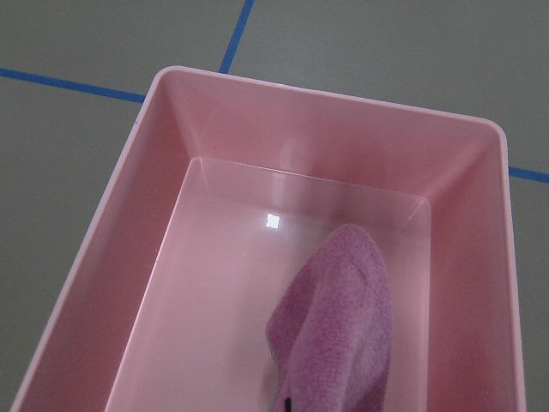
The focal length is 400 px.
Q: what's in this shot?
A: A fuzzy cloth sits inside a plastic bin on a grey surface marked with blue lines.
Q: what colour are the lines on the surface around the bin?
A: Blue
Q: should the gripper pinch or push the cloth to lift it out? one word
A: Pinch
Q: Let me know whether the pink bin at (215, 111) is farther from the camera than 750 mm.
A: No.
Q: Which is nearest the camera out of the purple cloth at (338, 317) and the point at (409, 78)?
A: The purple cloth at (338, 317).
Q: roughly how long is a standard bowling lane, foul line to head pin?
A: About 60 feet
